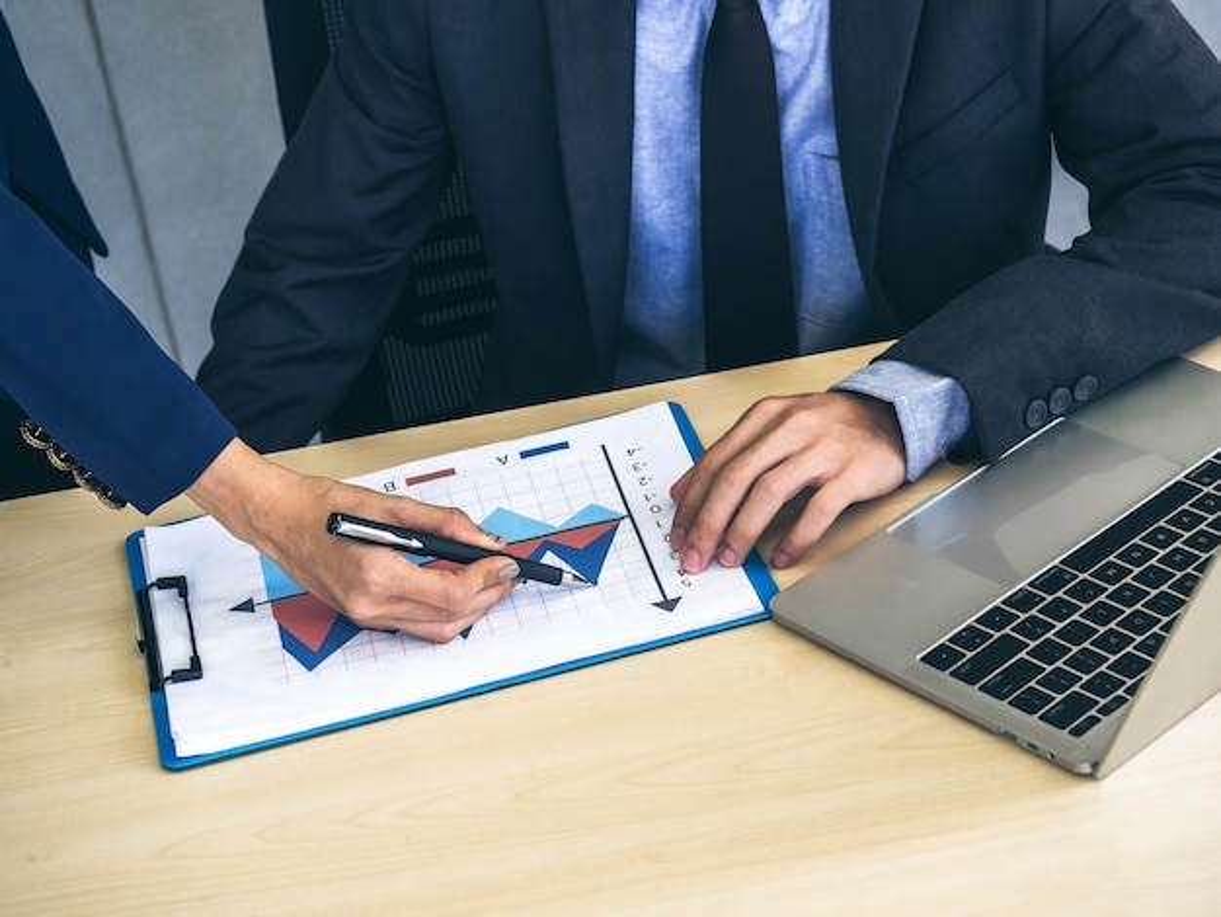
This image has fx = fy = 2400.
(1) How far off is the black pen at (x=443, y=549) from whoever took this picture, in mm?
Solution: 1142
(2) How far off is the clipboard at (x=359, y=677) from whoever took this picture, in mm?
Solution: 1128
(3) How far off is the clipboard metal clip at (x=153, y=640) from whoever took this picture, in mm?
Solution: 1161
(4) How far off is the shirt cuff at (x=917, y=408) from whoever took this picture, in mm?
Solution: 1220
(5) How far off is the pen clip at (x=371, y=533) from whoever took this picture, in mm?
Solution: 1126
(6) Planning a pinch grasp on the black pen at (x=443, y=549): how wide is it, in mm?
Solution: 10
